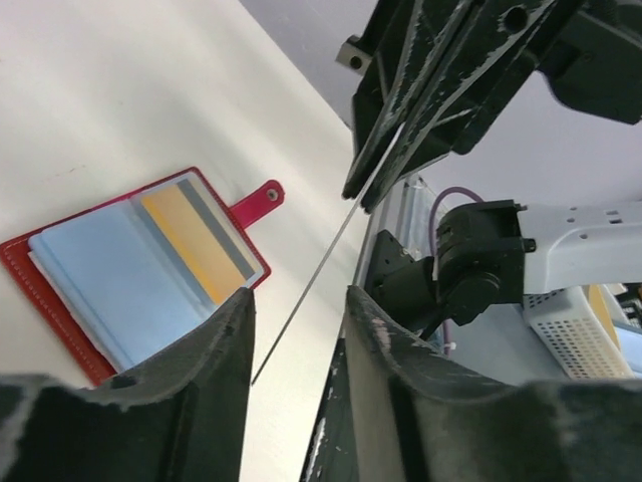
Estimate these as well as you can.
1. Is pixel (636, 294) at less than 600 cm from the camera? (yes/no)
yes
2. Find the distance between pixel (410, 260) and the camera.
52.5 cm
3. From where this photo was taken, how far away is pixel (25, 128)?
24.8 cm
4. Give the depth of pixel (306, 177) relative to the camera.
45.2 cm
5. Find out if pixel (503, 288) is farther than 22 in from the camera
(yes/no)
no
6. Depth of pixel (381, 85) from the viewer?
17.9 cm
